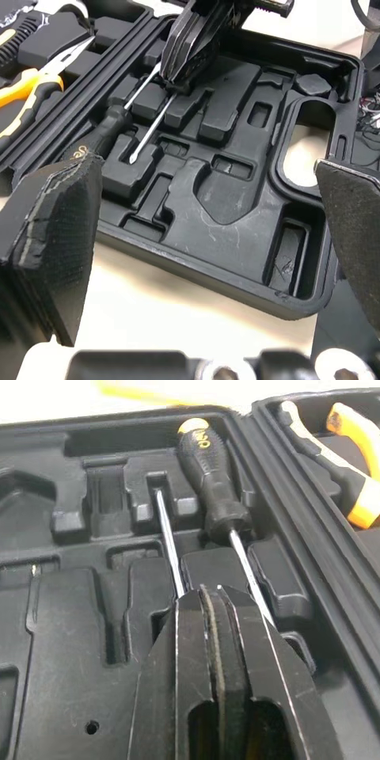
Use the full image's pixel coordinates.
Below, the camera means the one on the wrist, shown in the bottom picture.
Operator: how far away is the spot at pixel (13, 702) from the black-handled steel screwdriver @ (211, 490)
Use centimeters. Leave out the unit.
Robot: 11.3
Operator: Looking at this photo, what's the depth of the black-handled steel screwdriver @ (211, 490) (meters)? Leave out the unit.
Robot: 0.142
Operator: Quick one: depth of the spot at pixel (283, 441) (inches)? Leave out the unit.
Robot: 6.1
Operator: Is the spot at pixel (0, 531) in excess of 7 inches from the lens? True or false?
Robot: false
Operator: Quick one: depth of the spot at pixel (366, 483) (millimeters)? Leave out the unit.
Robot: 135
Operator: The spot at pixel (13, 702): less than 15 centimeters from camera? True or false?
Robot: true
